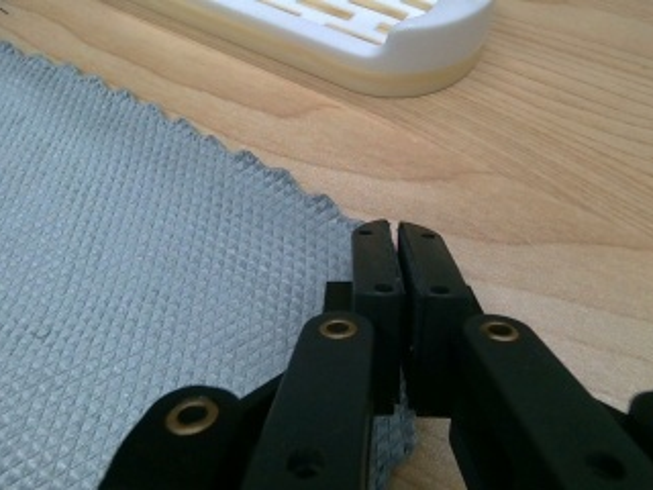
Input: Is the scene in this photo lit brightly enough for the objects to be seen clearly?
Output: Yes, the scene is lit well enough for the objects to be seen clearly.
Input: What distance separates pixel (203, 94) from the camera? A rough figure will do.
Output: 148 mm
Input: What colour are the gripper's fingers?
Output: The gripper's fingers are black.
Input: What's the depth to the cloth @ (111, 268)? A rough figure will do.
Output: 118 mm
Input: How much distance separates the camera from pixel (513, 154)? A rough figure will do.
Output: 129 mm
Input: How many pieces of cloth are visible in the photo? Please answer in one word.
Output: One
